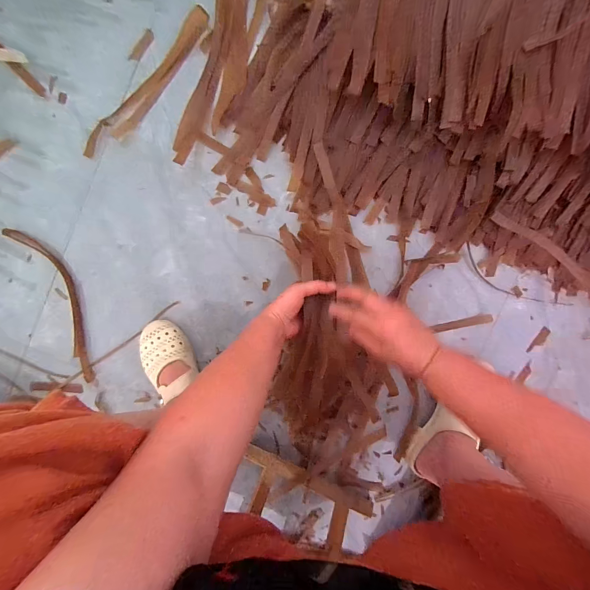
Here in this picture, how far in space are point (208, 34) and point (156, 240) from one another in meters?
0.371

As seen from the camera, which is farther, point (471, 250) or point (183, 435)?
point (471, 250)

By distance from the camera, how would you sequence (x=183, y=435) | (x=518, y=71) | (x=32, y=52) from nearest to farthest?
(x=183, y=435)
(x=518, y=71)
(x=32, y=52)

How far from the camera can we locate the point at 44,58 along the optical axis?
1.630ft

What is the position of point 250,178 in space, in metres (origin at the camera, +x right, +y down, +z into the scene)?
(-0.082, -0.214, 0.531)

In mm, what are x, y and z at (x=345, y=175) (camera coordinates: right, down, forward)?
(89, -216, 520)

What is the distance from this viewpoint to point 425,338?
0.360m

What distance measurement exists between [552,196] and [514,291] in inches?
7.07

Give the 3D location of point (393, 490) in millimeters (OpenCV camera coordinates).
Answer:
(196, 389, 590)

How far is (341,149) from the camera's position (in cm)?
50.7

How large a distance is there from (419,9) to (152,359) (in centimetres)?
70.8

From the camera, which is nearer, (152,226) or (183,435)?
(183,435)

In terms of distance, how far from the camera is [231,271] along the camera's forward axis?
543 mm

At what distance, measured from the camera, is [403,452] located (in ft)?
1.906

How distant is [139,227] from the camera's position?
1.746 feet

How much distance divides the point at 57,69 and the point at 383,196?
0.617 m

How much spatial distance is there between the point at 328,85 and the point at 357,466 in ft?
2.285

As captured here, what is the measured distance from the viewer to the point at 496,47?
1.404ft

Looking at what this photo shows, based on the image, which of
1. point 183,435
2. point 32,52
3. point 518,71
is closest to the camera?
point 183,435

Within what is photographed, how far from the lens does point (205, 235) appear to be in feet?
1.755

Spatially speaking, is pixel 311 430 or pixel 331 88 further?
pixel 311 430

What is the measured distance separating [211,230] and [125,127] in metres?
0.237

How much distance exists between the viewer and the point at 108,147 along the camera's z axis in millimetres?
515
